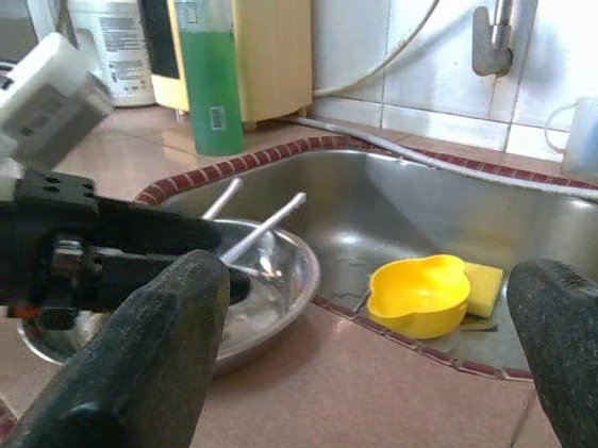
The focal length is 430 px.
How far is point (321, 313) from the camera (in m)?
0.25
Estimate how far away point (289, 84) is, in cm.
63.0
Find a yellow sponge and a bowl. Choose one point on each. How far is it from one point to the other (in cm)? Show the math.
Yellow sponge: at (485, 277), depth ≈ 52.2 cm
Bowl: at (419, 295), depth ≈ 49.1 cm
Offset in the image plane ≈ 8.9 cm
Depth offset = 52.2 - 49.1 = 3.1 cm
Straight-line distance = √(offset in the image plane² + depth offset²) = √(8.9² + 3.1²) = 9.4 cm
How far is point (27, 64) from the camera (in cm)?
17.2
